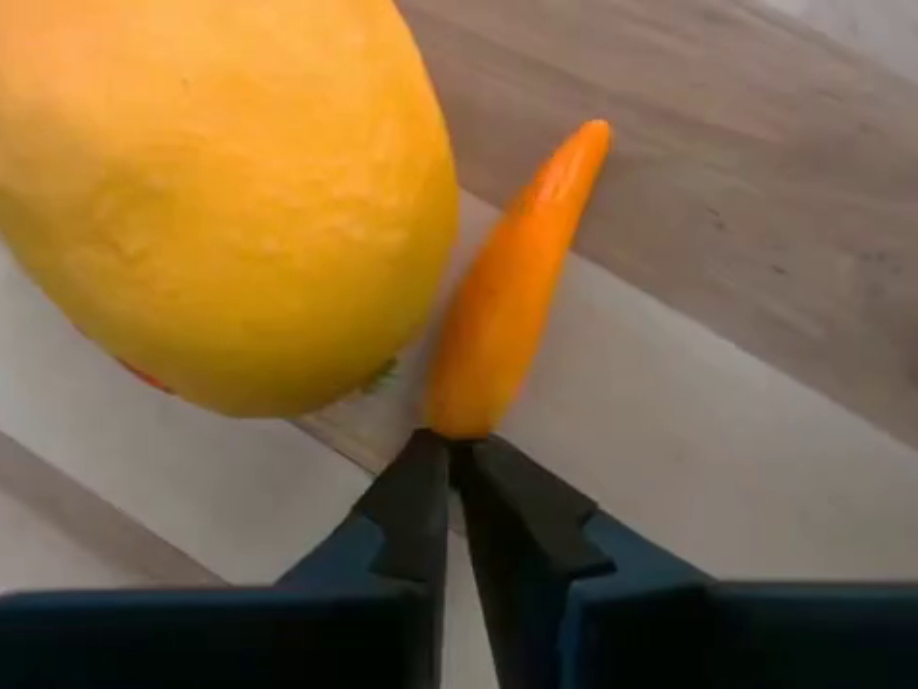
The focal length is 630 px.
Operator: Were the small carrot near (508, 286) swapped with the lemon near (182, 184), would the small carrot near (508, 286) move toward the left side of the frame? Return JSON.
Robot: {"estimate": "yes"}
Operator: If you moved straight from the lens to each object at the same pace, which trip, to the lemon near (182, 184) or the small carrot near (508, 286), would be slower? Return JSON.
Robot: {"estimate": "the small carrot"}
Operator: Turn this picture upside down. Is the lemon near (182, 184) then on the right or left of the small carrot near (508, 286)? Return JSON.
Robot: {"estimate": "right"}
